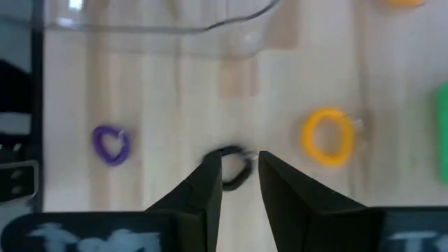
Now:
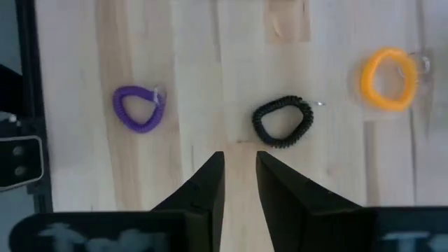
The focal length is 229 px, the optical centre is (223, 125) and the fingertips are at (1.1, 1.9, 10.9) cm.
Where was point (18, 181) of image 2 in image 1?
[14, 198]
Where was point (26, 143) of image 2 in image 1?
[24, 167]
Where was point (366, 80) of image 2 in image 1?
[305, 137]
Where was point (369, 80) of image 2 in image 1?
[307, 137]
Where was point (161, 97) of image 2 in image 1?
[127, 137]
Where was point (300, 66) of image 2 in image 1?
[248, 117]
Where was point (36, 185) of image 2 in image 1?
[28, 200]
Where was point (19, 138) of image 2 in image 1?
[20, 163]
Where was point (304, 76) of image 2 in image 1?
[250, 127]
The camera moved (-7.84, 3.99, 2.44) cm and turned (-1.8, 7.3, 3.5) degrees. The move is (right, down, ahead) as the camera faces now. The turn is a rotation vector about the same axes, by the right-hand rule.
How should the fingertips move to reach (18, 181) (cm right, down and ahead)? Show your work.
Match in image 1: (14, 198)
Lens distortion: small
Corrected for the turn = (14, 198) rotated by (1.8, -7.3, -3.5) degrees = (-38, 215)
Shift in x = -38 - 18 = -56 px
Pixels from centre = -38 - 223 = -261 px
Depth = (focal length * move right - pixels from centre * move ahead) / shift = (229 * (-7.84) - (-261) * 2.44) / (-56) = (-1795.36 - (-636.84)) / (-56) = -1158.52 / (-56) = 20.7 cm
Right of the camera ≈ -18.8 cm
Down from the camera ≈ 5.1 cm
Offset = (right, down, depth) - fingertips = (-18.8, 5.1, 20.7) - (1.1, 1.9, 10.9) = (-19.9, 3.2, 9.8) cm
Is that point where the fingertips would close? no
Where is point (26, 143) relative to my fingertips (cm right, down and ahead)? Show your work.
Match in image 1: (24, 167)
Lens distortion: small
Corrected for the turn = (24, 167) rotated by (1.8, -7.3, -3.5) degrees = (-29, 179)
Shift in x = -29 - 26 = -55 px
Pixels from centre = -29 - 223 = -252 px
Depth = (focal length * move right - pixels from centre * move ahead) / shift = (229 * (-7.84) - (-252) * 2.44) / (-55) = (-1795.36 - (-614.88)) / (-55) = -1180.48 / (-55) = 21.5 cm
Right of the camera ≈ -18.8 cm
Down from the camera ≈ 1.6 cm
Offset = (right, down, depth) - fingertips = (-18.8, 1.6, 21.5) - (1.1, 1.9, 10.9) = (-19.9, -0.3, 10.6) cm
Is that point where the fingertips would close? no
